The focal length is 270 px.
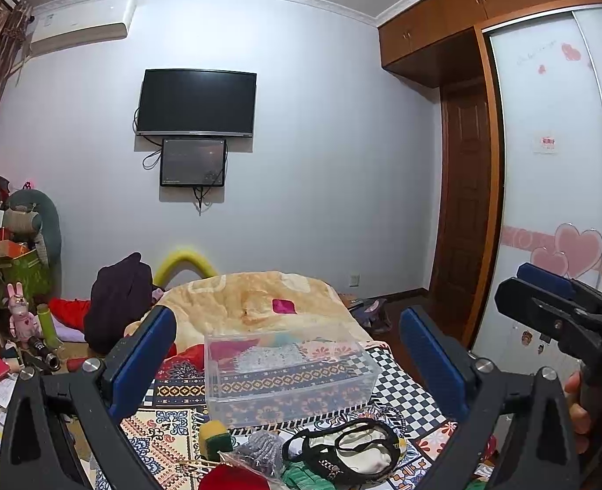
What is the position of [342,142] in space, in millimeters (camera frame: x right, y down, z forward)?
(310, -741, 1860)

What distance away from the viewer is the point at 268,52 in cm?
151.3

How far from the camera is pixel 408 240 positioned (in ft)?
7.551

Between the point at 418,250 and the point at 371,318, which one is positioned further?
the point at 418,250

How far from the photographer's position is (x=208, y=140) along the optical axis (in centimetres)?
145.1

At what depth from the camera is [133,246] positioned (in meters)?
1.470

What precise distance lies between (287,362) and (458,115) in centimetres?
247.1

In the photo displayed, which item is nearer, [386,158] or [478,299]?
[478,299]

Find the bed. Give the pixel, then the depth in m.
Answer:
(402, 391), 0.404 m

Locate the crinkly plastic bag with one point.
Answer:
[253,466]

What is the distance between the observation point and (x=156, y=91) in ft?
4.123

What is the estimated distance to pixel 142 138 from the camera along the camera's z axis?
1354 mm

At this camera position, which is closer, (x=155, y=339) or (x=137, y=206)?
(x=155, y=339)

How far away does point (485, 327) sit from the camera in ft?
4.115

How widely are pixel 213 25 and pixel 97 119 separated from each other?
1.009 m

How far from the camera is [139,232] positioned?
1.468m

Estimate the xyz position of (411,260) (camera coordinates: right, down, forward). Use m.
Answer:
(1.030, 0.148, 2.369)

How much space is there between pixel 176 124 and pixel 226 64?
542 millimetres

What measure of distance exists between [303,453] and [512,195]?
148.9 centimetres
